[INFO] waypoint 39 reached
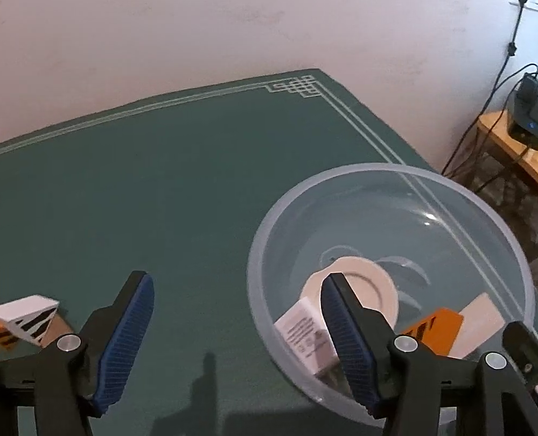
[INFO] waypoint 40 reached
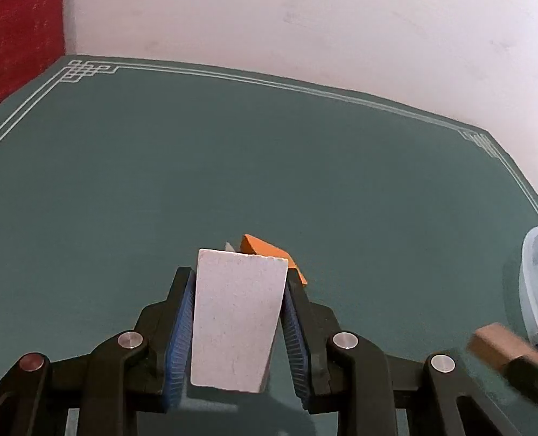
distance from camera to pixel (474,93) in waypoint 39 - 665 mm
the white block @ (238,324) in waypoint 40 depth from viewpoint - 111 mm
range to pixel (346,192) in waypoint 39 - 292 mm
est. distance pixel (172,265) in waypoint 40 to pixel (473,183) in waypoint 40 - 383 mm
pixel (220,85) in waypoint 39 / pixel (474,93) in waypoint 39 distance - 621 mm
